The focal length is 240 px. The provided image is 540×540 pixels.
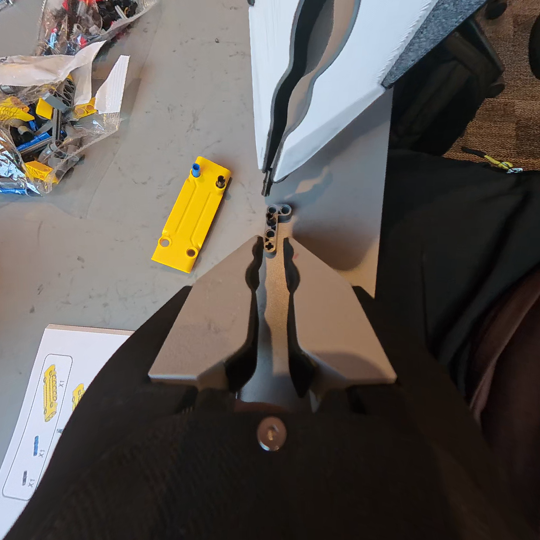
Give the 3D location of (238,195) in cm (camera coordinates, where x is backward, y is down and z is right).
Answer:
(-16.5, -5.1, -2.1)

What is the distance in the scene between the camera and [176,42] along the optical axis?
0.200m

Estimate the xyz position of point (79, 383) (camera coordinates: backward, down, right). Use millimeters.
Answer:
(-149, 66, -112)

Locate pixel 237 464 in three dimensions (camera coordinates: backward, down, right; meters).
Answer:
(-0.047, 0.036, -0.006)

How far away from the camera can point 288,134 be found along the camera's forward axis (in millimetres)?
112

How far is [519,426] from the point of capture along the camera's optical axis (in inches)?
6.69

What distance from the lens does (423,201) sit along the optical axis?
0.239 meters

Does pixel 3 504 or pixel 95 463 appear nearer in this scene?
pixel 95 463

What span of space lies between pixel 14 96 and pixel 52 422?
8.64 inches

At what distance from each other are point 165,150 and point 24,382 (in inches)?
6.85

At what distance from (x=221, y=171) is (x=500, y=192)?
0.262 metres

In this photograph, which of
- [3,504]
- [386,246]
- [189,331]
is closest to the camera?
[189,331]

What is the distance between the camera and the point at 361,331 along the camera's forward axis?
0.077 meters

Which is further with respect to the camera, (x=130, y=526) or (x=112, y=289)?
(x=112, y=289)

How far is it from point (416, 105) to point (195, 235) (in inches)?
24.61

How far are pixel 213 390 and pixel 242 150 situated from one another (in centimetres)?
16.0

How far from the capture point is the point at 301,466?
1.83 inches

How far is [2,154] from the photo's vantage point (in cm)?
15.9

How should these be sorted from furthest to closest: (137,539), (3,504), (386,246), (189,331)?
1. (386,246)
2. (3,504)
3. (189,331)
4. (137,539)

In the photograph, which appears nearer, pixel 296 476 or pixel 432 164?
pixel 296 476

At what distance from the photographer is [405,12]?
74 mm

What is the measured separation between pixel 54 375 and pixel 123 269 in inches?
2.85

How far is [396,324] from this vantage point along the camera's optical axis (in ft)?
0.259
